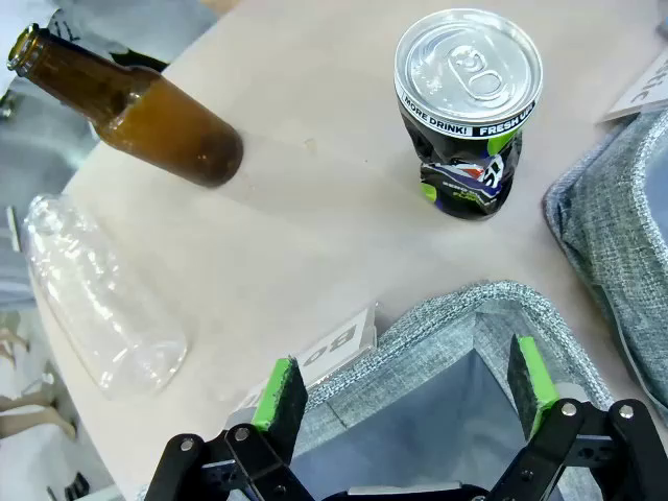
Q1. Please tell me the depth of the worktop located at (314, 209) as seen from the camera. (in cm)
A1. roughly 26.7 centimeters

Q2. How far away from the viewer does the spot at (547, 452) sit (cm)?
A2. roughly 6.9 centimeters

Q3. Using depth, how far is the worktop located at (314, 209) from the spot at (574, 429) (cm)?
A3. roughly 22.1 centimeters

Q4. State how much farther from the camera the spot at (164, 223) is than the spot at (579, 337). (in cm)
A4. roughly 9.7 centimeters

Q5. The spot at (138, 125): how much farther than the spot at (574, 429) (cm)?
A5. roughly 12.7 centimeters

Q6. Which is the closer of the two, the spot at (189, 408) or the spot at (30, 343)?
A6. the spot at (189, 408)

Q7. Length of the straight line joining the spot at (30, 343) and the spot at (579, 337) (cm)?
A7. roughly 195.9 centimeters

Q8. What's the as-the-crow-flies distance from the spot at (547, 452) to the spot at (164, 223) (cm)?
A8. roughly 31.5 centimeters

